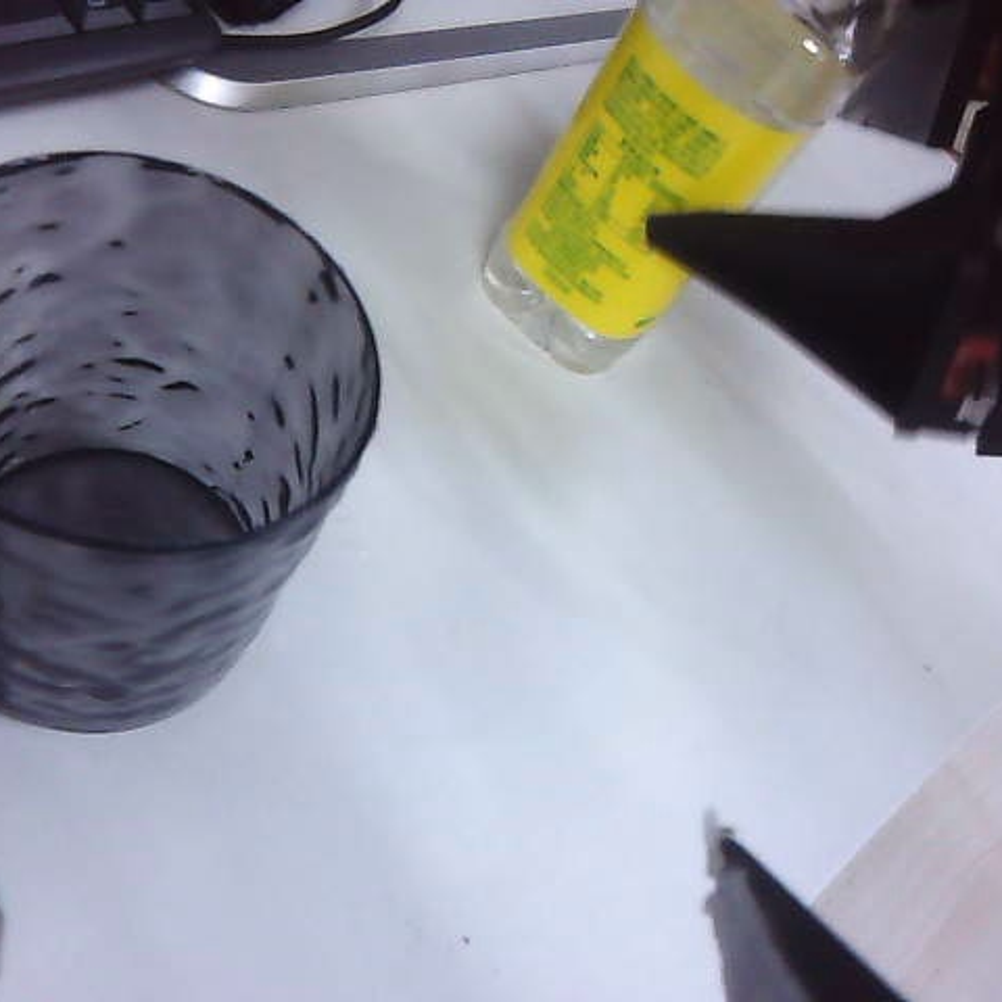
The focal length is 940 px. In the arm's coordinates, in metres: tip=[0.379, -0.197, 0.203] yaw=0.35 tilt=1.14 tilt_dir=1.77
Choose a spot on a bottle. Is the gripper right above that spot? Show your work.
Bottle: pixel (641, 199)
Where the gripper would land: below the image
Error right in the image ≈ 0.080 m
Error up in the image ≈ 0.195 m
Image right, in the arm's axes = (cos(yaw), sin(yaw)) = (cos(0.35), sin(0.35)) = (0.939, 0.343)
Image up, in the arm's axes = (-sin(yaw), cos(yaw)) = (-0.343, 0.939)
Move = error right · image right + error up · image up = 0.080 · (0.939, 0.343) + 0.195 · (-0.343, 0.939) = (0.008, 0.211) m
New position = tip + move = (0.379, -0.197) + (0.008, 0.211) = (0.387, 0.014) m
Distance to move = √(0.008² + 0.211²) = 0.211 m
Lined up (within 0.02 m)? 0.211 ≥ 0.02, so no
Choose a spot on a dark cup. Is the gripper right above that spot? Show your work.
Dark cup: pixel (120, 439)
Where the gripper would land: below the image
Error right in the image ≈ -0.042 m
Error up in the image ≈ 0.125 m
Image right, in the arm's axes = (cos(yaw), sin(yaw)) = (cos(0.35), sin(0.35)) = (0.939, 0.343)
Image up, in the arm's axes = (-sin(yaw), cos(yaw)) = (-0.343, 0.939)
Move = error right · image right + error up · image up = -0.042 · (0.939, 0.343) + 0.125 · (-0.343, 0.939) = (-0.082, 0.103) m
New position = tip + move = (0.379, -0.197) + (-0.082, 0.103) = (0.297, -0.094) m
Distance to move = √((-0.082)² + 0.103²) = 0.132 m
Lined up (within 0.02 m)? 0.132 ≥ 0.02, so no
